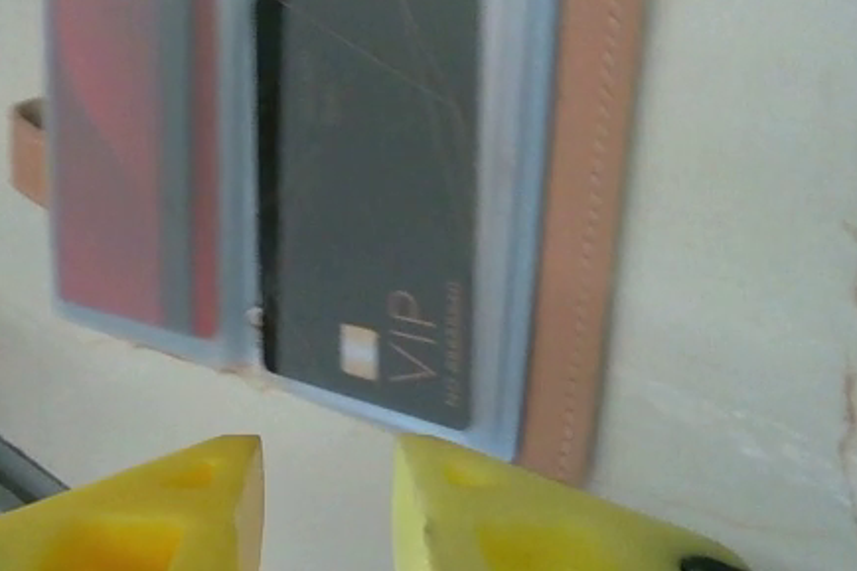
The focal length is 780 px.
To avoid the red credit card at pixel [129, 157], the gripper should sidestep right.
In this photo, the way the dark credit card at pixel [372, 186] must go, left or right, to reach the red credit card at pixel [129, 157] is left.
